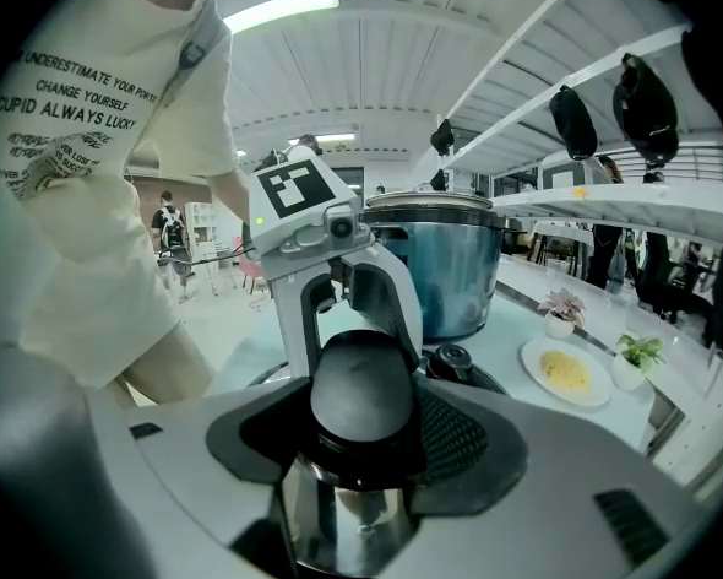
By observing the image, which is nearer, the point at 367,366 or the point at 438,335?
the point at 367,366

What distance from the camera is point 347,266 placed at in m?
0.164

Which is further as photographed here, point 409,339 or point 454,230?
point 454,230

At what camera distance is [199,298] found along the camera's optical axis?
8.038ft

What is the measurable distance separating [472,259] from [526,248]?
2584mm

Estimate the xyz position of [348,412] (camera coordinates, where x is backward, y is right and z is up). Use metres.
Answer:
(-0.073, -0.006, -0.055)

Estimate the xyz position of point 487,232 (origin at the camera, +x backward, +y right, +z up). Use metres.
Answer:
(-0.202, 0.158, 0.072)

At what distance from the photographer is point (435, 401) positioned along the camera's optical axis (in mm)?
66

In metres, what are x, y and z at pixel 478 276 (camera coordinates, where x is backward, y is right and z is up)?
(-0.220, 0.154, 0.017)

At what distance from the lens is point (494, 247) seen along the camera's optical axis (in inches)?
8.50

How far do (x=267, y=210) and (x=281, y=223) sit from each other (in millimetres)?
18

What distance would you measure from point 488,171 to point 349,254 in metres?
2.013

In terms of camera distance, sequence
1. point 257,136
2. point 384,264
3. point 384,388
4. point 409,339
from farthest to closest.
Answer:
point 257,136, point 384,264, point 409,339, point 384,388

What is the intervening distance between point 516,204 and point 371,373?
1.037 m

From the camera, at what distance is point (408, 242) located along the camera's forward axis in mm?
210

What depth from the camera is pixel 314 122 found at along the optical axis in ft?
8.454

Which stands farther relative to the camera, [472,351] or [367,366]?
[472,351]

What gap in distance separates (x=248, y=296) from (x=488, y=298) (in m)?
2.929

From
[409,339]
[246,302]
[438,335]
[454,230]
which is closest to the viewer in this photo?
[409,339]

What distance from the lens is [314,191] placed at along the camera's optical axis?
143 mm

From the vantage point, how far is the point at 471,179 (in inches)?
175.23

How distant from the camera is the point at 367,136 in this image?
11.068 ft

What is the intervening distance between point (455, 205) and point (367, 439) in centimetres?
24.0
